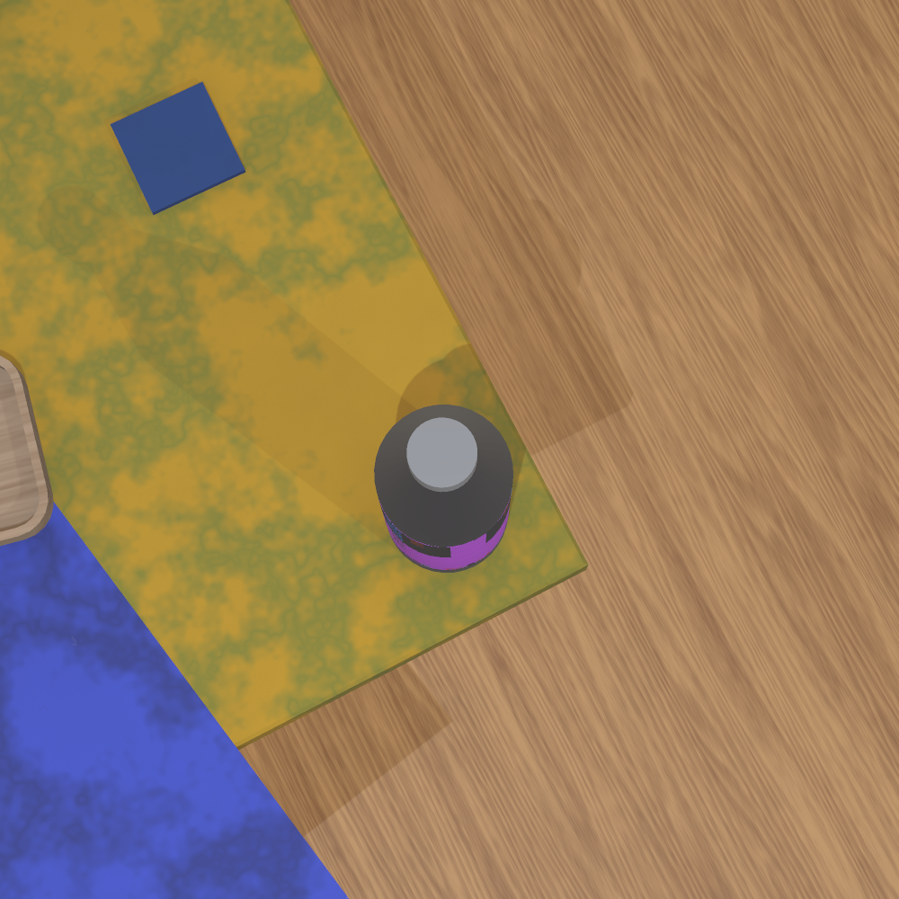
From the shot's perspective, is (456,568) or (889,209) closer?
(456,568)

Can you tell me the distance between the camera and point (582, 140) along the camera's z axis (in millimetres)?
1942

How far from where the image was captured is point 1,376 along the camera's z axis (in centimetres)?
109.5

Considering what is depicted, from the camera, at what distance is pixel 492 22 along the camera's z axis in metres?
1.961

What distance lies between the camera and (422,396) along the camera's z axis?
109.5cm

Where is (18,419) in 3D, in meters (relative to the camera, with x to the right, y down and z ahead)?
(-0.221, -0.015, 1.092)

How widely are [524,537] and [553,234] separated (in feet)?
2.887

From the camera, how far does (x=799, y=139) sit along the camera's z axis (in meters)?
1.940

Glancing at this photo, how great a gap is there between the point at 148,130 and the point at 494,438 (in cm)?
29.1

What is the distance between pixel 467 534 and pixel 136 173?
298 mm

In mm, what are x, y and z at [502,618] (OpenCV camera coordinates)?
(46, 148, 1872)

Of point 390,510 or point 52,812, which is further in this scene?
point 52,812

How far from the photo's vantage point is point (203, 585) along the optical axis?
1.080 meters

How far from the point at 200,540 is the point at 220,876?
168 millimetres

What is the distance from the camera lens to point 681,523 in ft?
6.181

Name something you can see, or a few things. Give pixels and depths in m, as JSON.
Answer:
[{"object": "tile", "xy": [178, 148], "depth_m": 1.113}]

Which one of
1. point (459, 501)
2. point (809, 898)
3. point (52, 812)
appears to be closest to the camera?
point (459, 501)

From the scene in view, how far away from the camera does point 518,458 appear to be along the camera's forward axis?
1089mm
